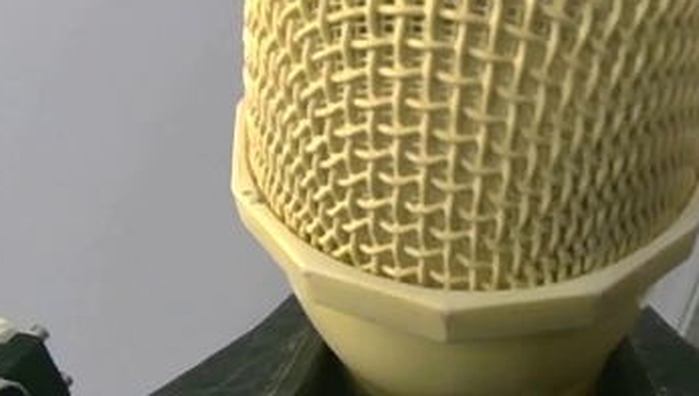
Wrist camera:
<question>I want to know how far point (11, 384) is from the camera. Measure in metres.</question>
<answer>0.220 m.</answer>
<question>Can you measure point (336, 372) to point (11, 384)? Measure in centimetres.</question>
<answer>13.6 cm.</answer>
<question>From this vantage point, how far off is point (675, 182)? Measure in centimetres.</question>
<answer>8.3 cm.</answer>
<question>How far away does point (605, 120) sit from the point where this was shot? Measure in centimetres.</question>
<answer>7.6 cm.</answer>
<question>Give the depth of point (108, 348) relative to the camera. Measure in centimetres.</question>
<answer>71.3 cm.</answer>
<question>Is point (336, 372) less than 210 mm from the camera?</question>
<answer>Yes.</answer>
